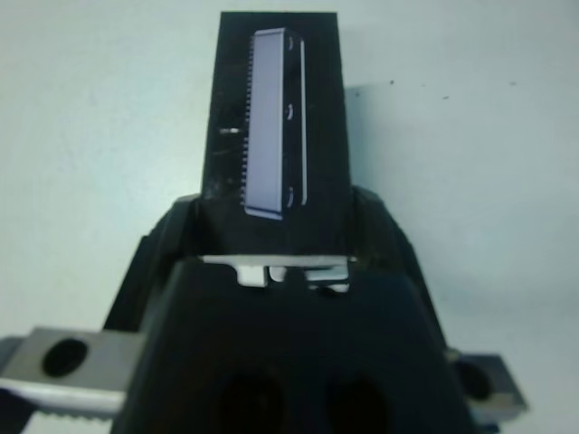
1. What's the camera depth reading for point (27, 256) in inches?
approx. 8.5 inches
2. What's the difference between how far point (27, 51) is and how far point (274, 193) is from the camera in inches?
approx. 5.8 inches
3. depth from camera for point (307, 132)
Answer in inches.
approx. 4.1 inches
4. Point (369, 210) — depth in inches?
approx. 3.7 inches
5. Depth to point (34, 46), please. Answer in inches.
approx. 9.6 inches
6. Give me the depth of point (204, 91). Answer in inches.
approx. 7.7 inches
